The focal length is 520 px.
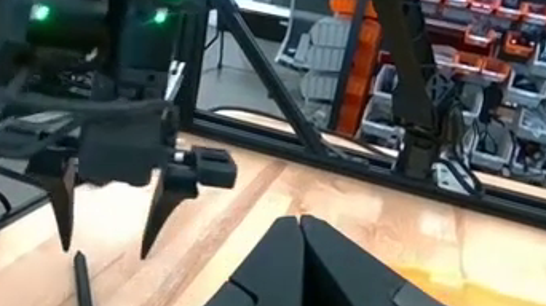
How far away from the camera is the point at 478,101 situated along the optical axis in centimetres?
214.2

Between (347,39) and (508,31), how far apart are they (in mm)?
775

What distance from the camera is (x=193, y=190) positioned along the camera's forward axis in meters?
0.398

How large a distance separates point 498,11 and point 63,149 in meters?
2.012

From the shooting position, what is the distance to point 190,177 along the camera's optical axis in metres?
0.397

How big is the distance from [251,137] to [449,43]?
163.3cm

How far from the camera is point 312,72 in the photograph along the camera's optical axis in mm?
2735

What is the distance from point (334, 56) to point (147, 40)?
235.5 cm

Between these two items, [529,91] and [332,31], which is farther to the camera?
[332,31]

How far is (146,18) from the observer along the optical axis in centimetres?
34.6

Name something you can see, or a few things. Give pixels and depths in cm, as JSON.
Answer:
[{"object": "pen", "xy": [82, 297], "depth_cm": 39.1}]

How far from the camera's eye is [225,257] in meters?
0.487

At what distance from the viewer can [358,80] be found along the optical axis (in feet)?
8.365

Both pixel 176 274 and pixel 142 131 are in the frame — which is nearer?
pixel 142 131

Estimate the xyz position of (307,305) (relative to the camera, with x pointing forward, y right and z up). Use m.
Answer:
(0.087, 0.006, -0.025)

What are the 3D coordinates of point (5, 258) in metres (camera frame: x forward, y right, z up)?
(0.419, -0.224, -0.089)

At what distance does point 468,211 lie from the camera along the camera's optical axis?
2.302ft

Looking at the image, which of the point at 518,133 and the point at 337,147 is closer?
the point at 337,147
